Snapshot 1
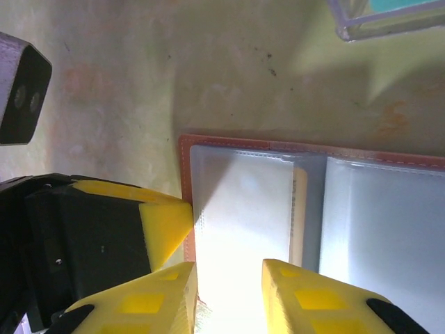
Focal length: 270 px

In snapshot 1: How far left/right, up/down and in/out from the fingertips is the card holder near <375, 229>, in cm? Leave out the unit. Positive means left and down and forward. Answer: (-5.0, -1.4, 0.6)
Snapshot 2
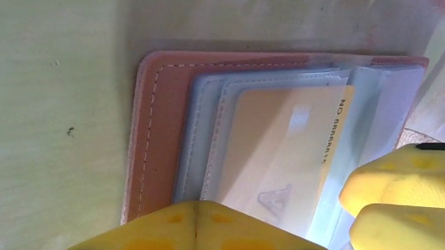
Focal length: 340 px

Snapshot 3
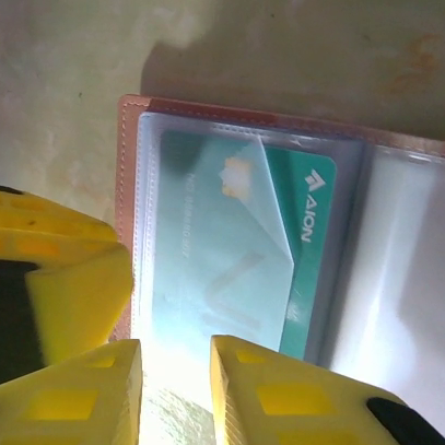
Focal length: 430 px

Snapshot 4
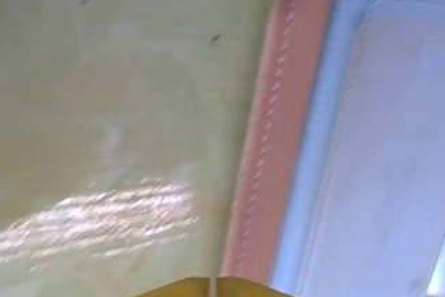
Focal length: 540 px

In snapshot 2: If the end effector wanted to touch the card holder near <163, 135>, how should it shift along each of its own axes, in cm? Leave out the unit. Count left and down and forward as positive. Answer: (0.8, -2.3, -0.2)
